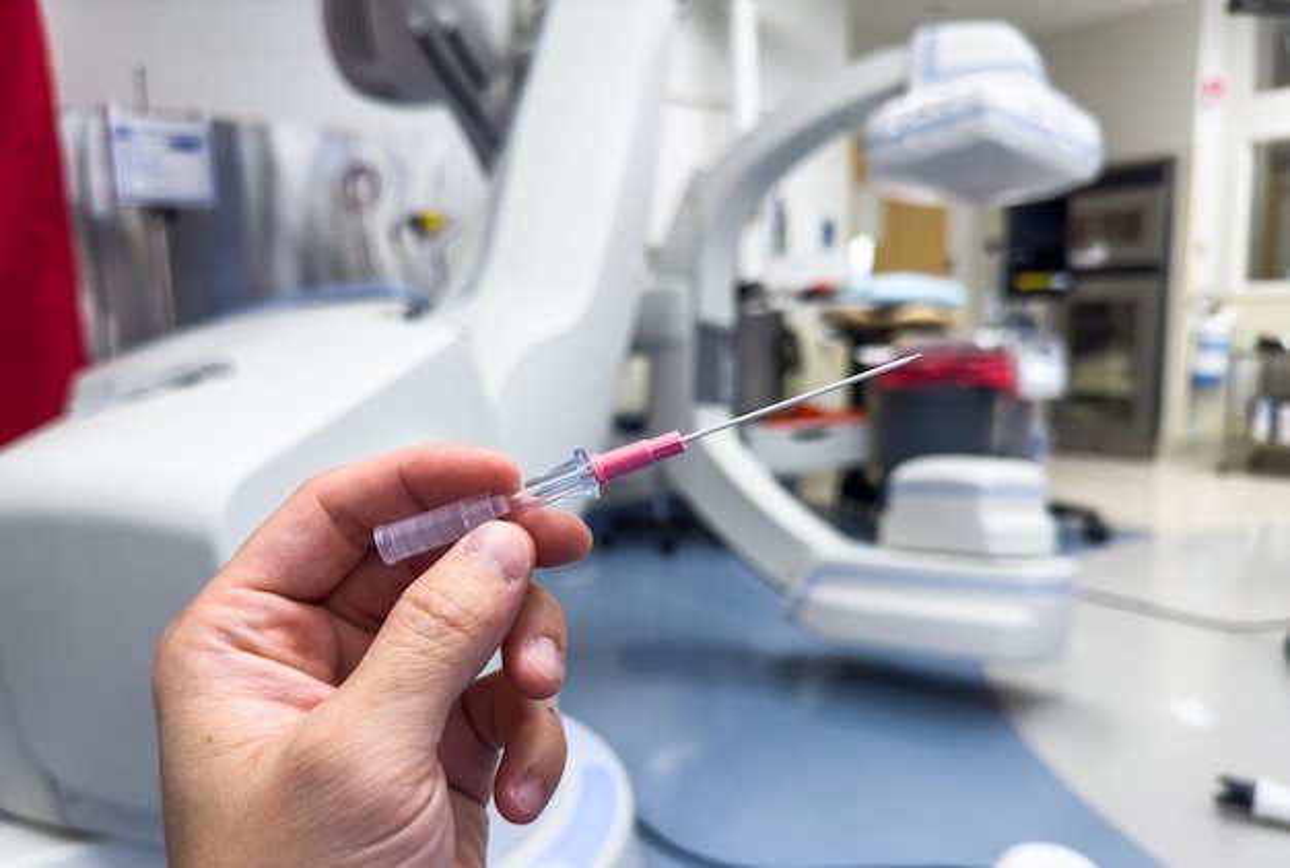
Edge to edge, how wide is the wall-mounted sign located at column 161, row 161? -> around 0.3 m
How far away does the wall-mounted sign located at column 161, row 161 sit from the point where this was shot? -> around 2.5 m
